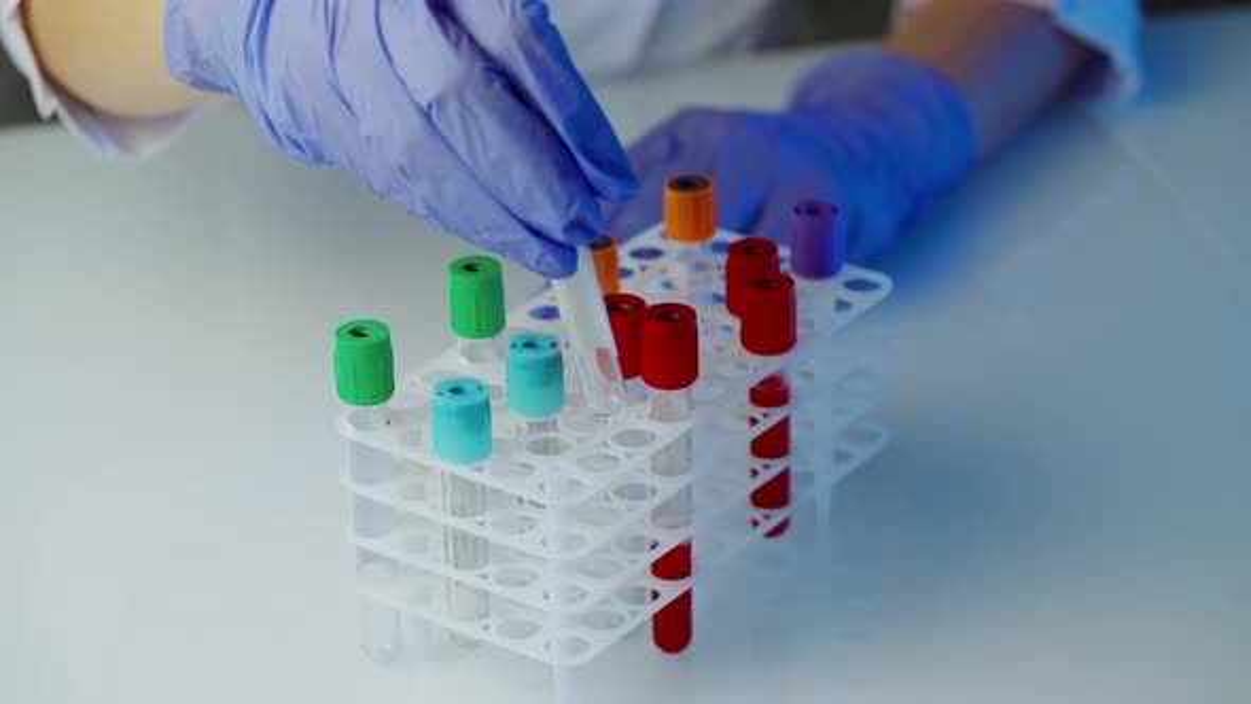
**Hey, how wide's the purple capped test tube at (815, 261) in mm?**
17 mm

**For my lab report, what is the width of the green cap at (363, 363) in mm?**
17 mm

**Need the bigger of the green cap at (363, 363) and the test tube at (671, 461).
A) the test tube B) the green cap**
A

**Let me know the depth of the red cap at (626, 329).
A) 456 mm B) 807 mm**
B

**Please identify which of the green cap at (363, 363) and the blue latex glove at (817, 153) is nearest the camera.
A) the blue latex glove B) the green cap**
B

